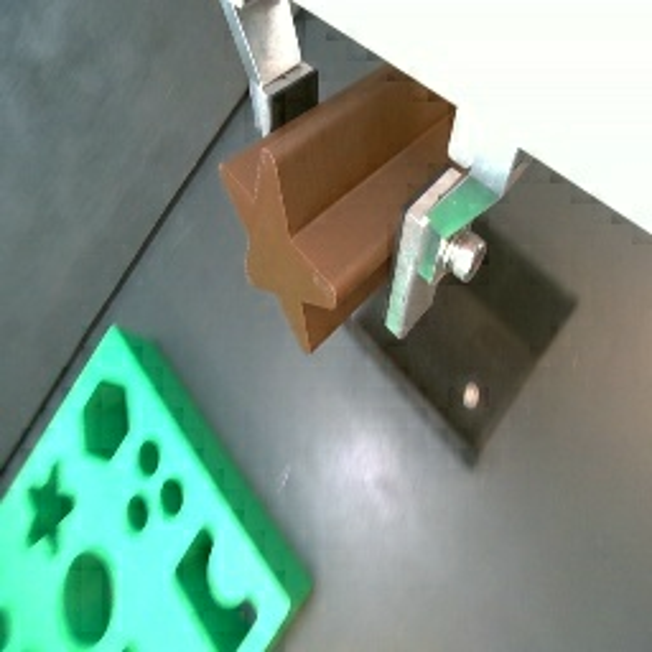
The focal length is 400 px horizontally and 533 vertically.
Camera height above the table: 0.314 m
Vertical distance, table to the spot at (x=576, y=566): 0.000 m
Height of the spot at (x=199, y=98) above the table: 0.029 m
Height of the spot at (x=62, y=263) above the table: 0.043 m
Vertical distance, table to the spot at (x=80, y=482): 0.050 m
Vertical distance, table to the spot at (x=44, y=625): 0.050 m
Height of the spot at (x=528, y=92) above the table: 0.249 m
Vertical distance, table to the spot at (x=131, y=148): 0.046 m
